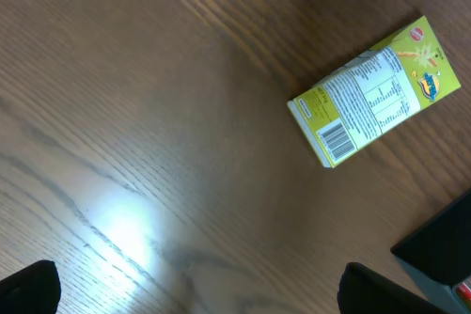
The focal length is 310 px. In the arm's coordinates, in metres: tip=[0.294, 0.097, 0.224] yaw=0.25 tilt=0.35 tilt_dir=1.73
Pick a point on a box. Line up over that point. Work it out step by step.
Box: pixel (458, 235)
Going straight down, the gripper lands at: (188, 176)
Gap right in the picture ≈ 0.269 m
Gap up in the picture ≈ -0.053 m
Picture right, in the arm's axes = (cos(yaw), sin(yaw)) = (cos(0.25), sin(0.25)) = (0.969, 0.247)
Picture up, in the arm's axes = (-sin(yaw), cos(yaw)) = (-0.247, 0.969)
Move = gap right * picture right + gap up * picture up = 0.269 * (0.969, 0.247) + (-0.053) * (-0.247, 0.969) = (0.274, 0.015) m
Target = tip + move = (0.294, 0.097) + (0.274, 0.015) = (0.568, 0.112) m
Distance to move = sqrt(0.274^2 + 0.015^2) = 0.274 m
Lined up before the move (within 0.02 m)? 0.274 >= 0.02, so no
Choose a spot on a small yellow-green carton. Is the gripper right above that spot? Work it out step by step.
Small yellow-green carton: pixel (373, 89)
Going straight down, the gripper lands at: (188, 176)
Gap right in the picture ≈ 0.174 m
Gap up in the picture ≈ 0.089 m
Picture right, in the arm's axes = (cos(yaw), sin(yaw)) = (cos(0.25), sin(0.25)) = (0.969, 0.247)
Picture up, in the arm's axes = (-sin(yaw), cos(yaw)) = (-0.247, 0.969)
Move = gap right * picture right + gap up * picture up = 0.174 * (0.969, 0.247) + 0.089 * (-0.247, 0.969) = (0.147, 0.129) m
Target = tip + move = (0.294, 0.097) + (0.147, 0.129) = (0.441, 0.226) m
Distance to move = sqrt(0.147^2 + 0.129^2) = 0.196 m
Lined up (within 0.02 m)? 0.196 >= 0.02, so no
